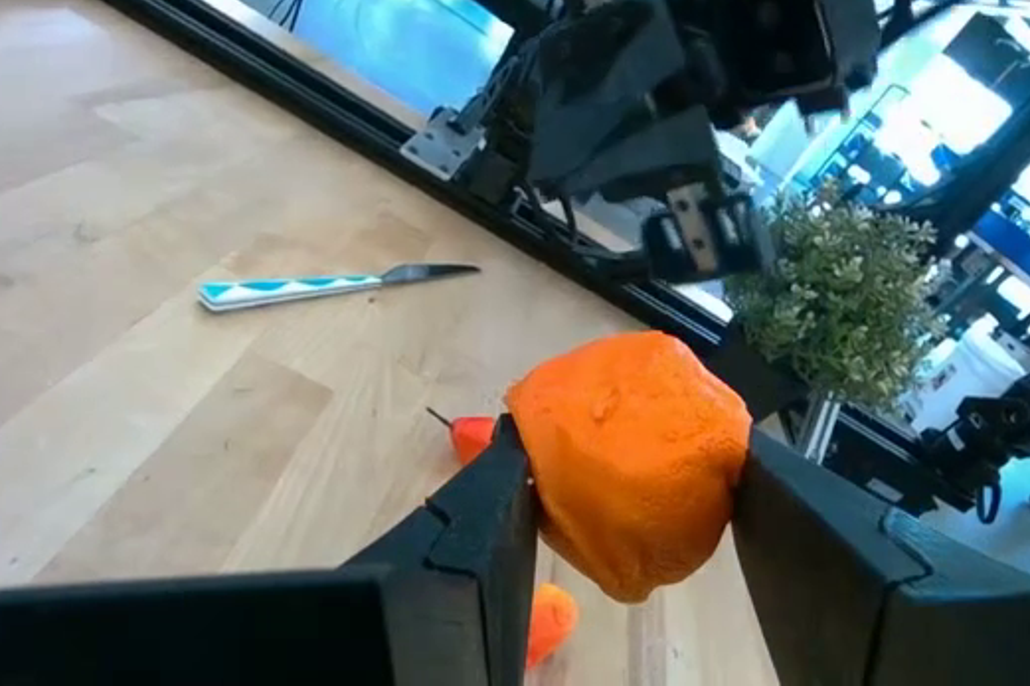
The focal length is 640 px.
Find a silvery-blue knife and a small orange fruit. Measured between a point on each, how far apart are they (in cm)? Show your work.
Silvery-blue knife: at (335, 283), depth: about 39.9 cm
Small orange fruit: at (629, 439), depth: about 9.1 cm
Gap in the image plane: about 16.5 cm
Depth gap = 39.9 - 9.1 = 30.8 cm
Distance = sqrt(gap in the image plane^2 + depth gap^2) = sqrt(16.5^2 + 30.8^2) = 34.9 cm
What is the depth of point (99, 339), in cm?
28.4
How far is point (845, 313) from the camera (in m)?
0.446
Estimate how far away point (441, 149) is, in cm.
60.6
